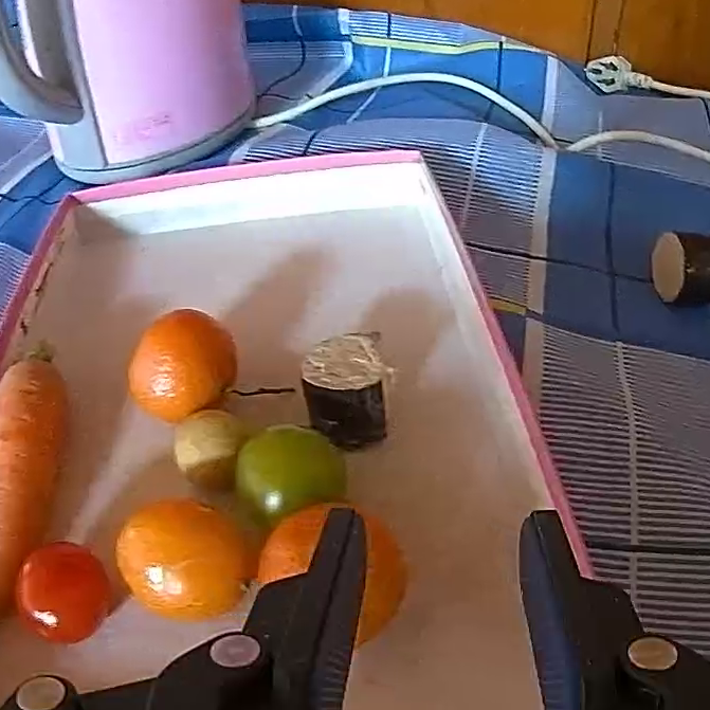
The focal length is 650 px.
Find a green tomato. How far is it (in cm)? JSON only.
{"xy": [289, 474], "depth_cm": 17.5}
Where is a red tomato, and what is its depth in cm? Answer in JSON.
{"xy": [61, 590], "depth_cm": 14.8}
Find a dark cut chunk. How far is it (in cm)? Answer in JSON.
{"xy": [347, 393], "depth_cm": 20.0}
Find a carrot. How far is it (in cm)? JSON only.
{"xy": [17, 477], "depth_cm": 17.2}
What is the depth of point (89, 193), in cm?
28.4
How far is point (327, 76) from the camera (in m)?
0.457
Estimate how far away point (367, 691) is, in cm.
15.6
